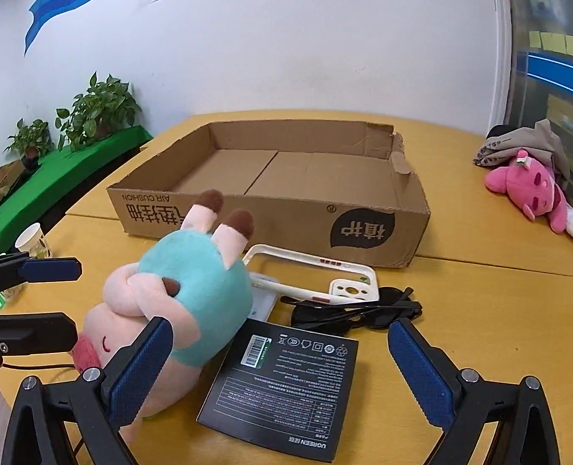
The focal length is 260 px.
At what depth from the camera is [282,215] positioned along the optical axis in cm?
28.4

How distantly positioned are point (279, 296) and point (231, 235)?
10.0 cm

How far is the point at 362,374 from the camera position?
201 mm

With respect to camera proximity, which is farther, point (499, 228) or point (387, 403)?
point (499, 228)

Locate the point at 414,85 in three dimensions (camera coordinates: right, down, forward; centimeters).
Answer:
(48.8, -56.3, 78.4)

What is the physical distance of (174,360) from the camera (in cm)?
15.3

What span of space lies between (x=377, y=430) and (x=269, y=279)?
185 mm

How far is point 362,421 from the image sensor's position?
0.17 metres

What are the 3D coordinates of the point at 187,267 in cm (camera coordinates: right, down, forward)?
(-6.9, 2.4, 17.1)

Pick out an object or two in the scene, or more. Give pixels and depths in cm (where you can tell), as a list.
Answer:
- pink toy [534,188]
- grey cloth [525,146]
- small white card [263,302]: 24.8 cm
- box [284,222]: 28.9 cm
- white phone case [318,276]: 29.7 cm
- black packet [284,386]: 16.0 cm

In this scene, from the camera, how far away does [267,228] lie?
301 millimetres

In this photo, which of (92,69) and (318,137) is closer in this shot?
(318,137)

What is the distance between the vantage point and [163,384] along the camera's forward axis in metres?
0.15

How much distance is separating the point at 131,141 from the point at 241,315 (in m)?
1.30

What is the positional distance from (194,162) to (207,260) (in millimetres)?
427

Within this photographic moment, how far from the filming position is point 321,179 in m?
0.47

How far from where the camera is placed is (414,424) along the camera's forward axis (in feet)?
0.51

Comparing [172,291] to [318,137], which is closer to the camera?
[172,291]
